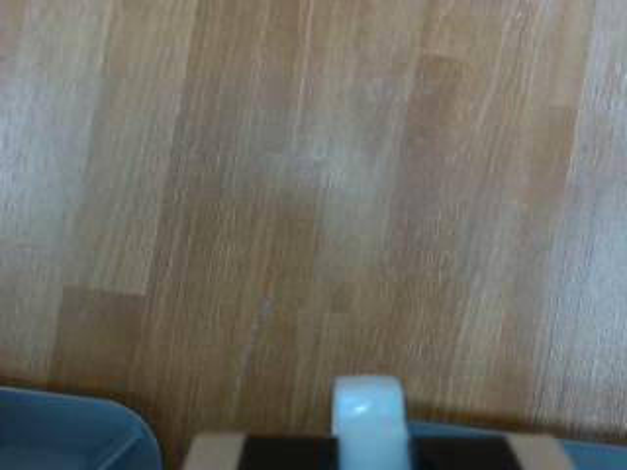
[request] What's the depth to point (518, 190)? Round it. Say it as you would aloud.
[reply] Nine inches.
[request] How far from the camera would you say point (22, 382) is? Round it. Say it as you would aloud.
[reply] Eight inches.
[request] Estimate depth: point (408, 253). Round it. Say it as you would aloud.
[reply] Nine inches.
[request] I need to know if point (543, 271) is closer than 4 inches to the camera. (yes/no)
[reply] No.
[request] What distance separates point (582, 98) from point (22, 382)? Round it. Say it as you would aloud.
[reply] Nine inches.
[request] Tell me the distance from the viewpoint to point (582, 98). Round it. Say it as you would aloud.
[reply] Nine inches.
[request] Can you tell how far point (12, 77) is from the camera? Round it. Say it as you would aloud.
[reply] Eight inches.
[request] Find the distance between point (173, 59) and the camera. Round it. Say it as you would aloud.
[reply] Eight inches.
